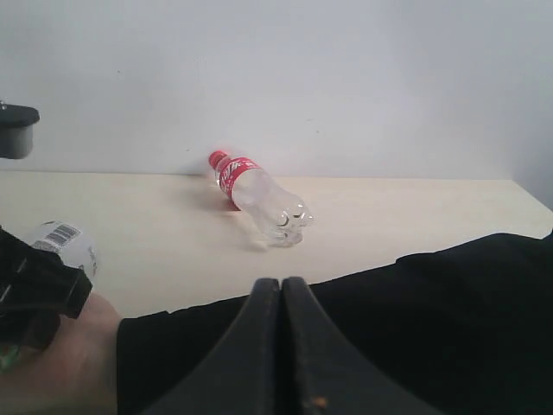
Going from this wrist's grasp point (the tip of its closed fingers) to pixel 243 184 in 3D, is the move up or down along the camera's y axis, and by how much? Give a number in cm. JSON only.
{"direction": "up", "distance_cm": 4.3}

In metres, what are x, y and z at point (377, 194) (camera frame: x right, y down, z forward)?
(0.159, 0.005, 0.664)

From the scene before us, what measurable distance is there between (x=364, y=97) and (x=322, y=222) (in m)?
0.209

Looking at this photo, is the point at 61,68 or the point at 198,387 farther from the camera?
the point at 61,68

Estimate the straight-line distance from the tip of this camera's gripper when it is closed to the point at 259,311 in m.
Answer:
0.027

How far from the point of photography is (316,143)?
0.686 meters

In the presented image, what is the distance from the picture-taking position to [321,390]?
66 mm

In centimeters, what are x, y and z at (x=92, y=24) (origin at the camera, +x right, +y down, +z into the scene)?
(-25.3, -23.0, 59.3)

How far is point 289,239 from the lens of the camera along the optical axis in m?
0.535

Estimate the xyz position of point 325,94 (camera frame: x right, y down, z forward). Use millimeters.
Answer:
(75, -146, 645)

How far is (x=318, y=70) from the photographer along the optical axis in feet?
2.055

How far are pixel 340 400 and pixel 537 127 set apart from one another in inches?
29.28

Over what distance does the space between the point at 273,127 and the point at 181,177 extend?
173mm

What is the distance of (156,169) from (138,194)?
0.261ft

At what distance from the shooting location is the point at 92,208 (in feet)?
1.957

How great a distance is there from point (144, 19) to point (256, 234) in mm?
333

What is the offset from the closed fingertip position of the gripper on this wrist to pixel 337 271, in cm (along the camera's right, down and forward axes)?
(6.9, 5.7, 36.4)

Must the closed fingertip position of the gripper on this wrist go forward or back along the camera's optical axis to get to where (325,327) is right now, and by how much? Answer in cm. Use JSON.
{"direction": "back", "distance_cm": 3.2}

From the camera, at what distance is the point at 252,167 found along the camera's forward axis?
59.4cm

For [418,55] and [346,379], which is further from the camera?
[418,55]

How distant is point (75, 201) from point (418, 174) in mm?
537

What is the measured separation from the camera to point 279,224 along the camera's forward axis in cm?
53.5

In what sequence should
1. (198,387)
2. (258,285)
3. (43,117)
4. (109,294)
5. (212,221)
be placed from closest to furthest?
(198,387)
(258,285)
(109,294)
(212,221)
(43,117)

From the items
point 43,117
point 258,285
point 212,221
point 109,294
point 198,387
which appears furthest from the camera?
point 43,117

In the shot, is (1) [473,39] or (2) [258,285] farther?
(1) [473,39]

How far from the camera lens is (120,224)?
0.561m

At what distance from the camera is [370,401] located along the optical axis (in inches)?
2.46
